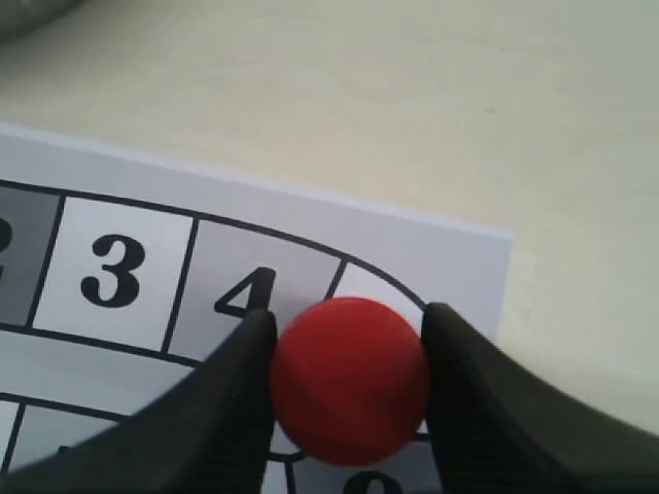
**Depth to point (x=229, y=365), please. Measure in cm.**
It's 8.9 centimetres away.

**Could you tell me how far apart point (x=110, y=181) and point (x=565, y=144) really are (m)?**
Close to 0.150 metres.

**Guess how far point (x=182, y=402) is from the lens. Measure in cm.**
The depth is 7.7 centimetres.

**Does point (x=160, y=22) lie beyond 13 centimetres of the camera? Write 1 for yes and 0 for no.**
1

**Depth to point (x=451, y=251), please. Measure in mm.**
I'd say 162 millimetres.

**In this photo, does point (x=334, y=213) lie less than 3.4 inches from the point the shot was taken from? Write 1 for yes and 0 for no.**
0

